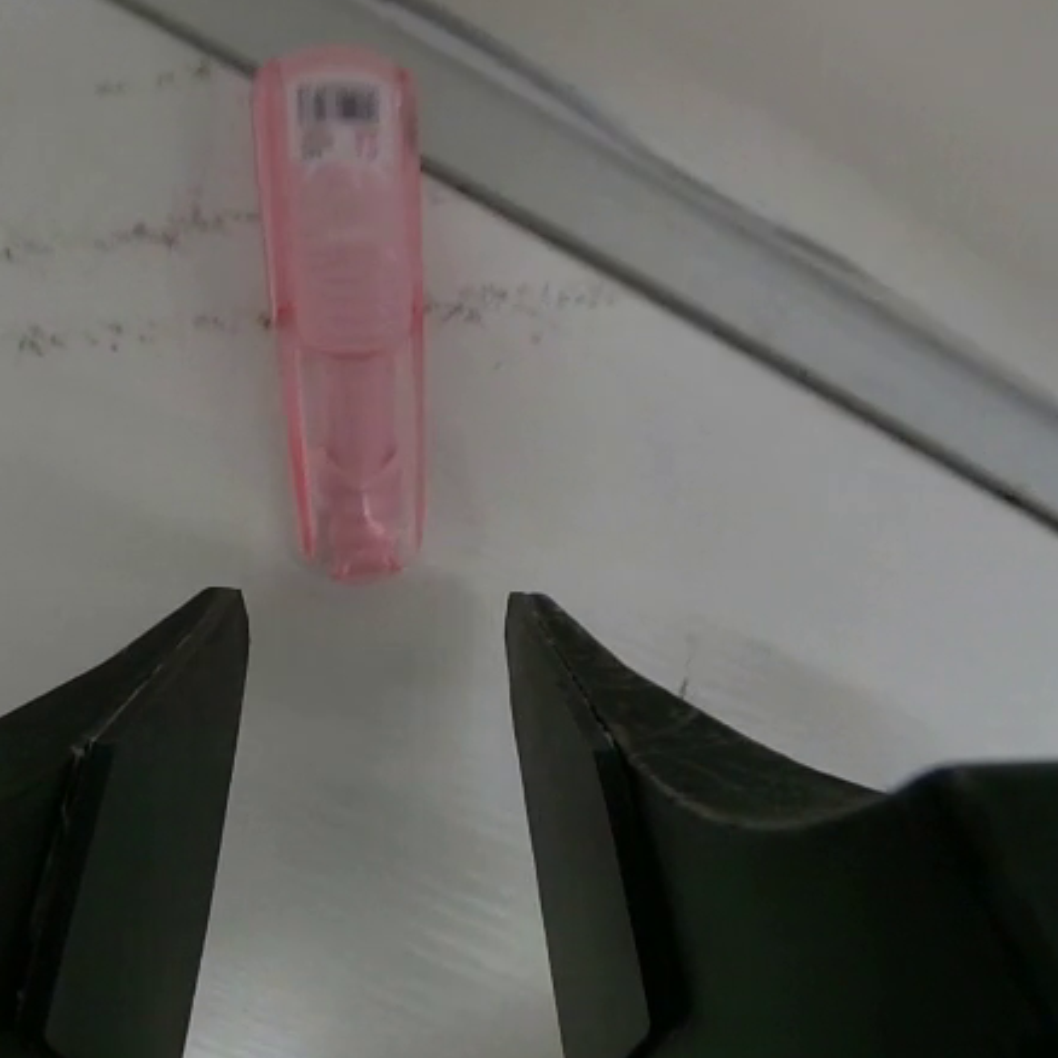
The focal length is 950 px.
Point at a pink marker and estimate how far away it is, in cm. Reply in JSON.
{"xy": [336, 141], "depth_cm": 15.5}
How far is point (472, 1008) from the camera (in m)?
0.167
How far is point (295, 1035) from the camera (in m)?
0.161
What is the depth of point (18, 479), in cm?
15.2
